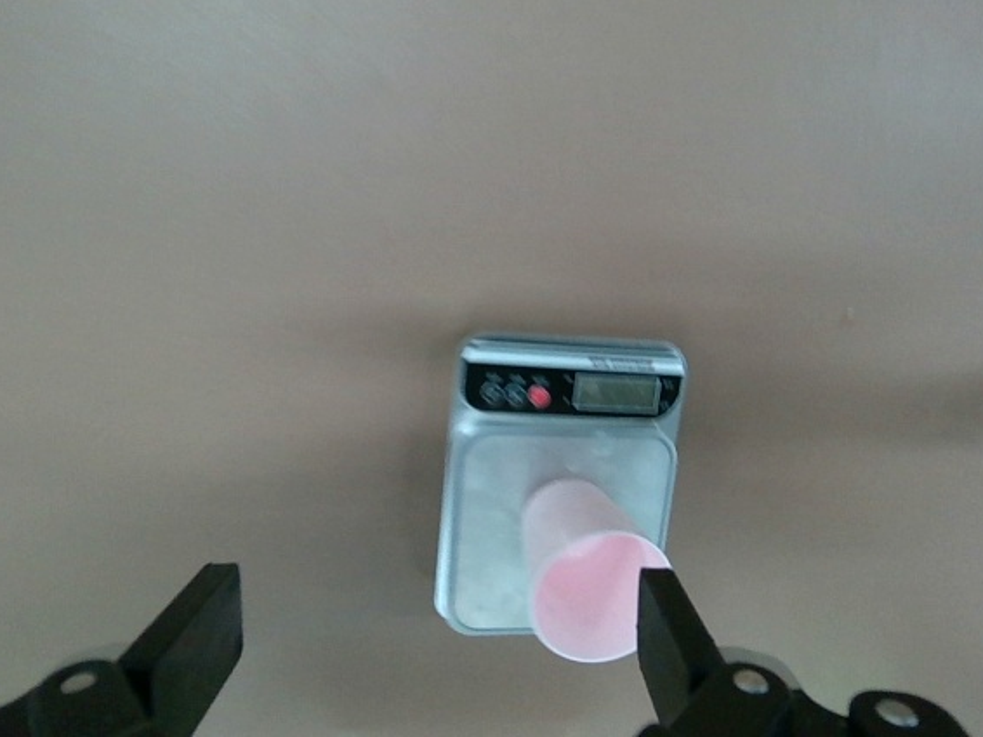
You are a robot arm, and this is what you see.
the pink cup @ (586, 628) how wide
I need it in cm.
7.2 centimeters
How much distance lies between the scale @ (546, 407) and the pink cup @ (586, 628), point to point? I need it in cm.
12.2 centimeters
